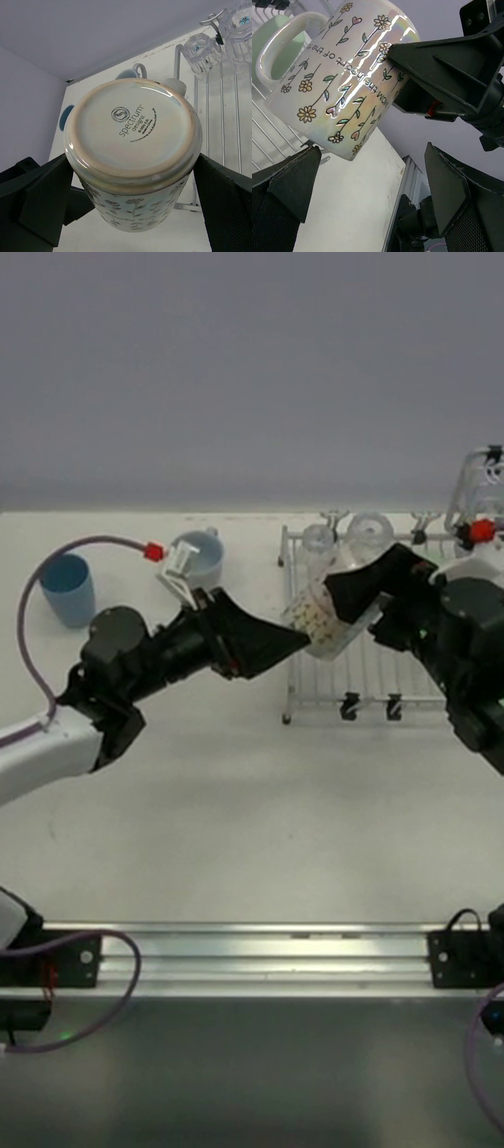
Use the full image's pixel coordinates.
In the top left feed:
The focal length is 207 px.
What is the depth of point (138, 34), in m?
0.60
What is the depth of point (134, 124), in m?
0.12
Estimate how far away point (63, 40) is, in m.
0.66
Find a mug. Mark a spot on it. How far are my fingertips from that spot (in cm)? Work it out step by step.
Where the fingertips would meet: pixel (132, 154), depth ≈ 14.9 cm
Mug: pixel (131, 132), depth ≈ 12.0 cm
Forward = object depth - fingertip depth = 12.0 - 14.9 = -2.9 cm
Right of the fingertips ≈ 0.0 cm
Down from the fingertips ≈ -1.6 cm
Total distance = √(forward² + right² + down²) = √((-2.9)² + 0.0² + (-1.6)²) = 3.3 cm
